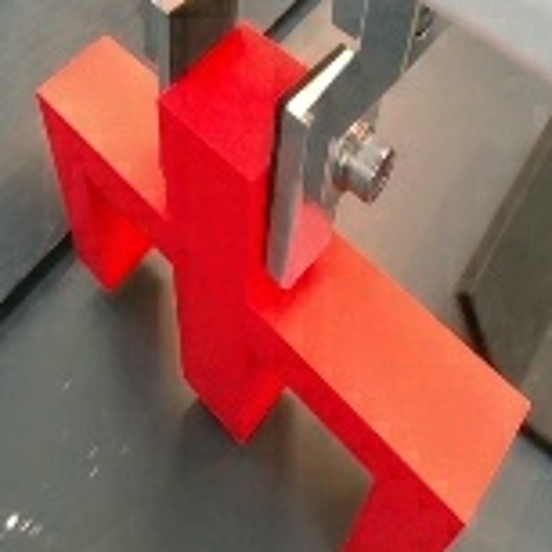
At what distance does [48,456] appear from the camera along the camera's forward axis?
0.20 meters

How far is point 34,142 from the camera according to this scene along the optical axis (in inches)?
9.28

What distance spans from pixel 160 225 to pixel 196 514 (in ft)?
0.25

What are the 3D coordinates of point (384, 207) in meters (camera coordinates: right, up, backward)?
(0.049, 0.023, -0.267)

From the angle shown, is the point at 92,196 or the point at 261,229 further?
the point at 92,196

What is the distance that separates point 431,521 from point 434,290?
113 mm

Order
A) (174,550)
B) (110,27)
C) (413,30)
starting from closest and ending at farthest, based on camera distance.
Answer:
(413,30) < (174,550) < (110,27)

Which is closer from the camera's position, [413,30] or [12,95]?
[413,30]

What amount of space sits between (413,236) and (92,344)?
0.14 meters

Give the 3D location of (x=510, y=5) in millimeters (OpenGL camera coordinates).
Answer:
(25, 22, -66)

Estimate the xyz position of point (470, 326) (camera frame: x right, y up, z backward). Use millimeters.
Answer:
(66, -13, -203)

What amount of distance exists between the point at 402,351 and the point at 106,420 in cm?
11.5

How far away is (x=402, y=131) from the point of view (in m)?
0.29

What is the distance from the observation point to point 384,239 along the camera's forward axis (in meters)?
0.26

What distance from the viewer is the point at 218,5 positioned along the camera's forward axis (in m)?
0.14

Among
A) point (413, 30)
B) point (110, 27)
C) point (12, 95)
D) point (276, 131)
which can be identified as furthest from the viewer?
point (110, 27)

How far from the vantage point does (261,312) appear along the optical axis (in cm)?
15.5

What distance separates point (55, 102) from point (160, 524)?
115 millimetres

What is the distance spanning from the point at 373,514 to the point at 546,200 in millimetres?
124

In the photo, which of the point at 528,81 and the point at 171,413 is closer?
the point at 171,413

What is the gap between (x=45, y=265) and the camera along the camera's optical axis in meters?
0.24

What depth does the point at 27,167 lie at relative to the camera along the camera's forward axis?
0.23 m

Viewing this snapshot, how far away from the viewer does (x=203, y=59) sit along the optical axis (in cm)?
14.6
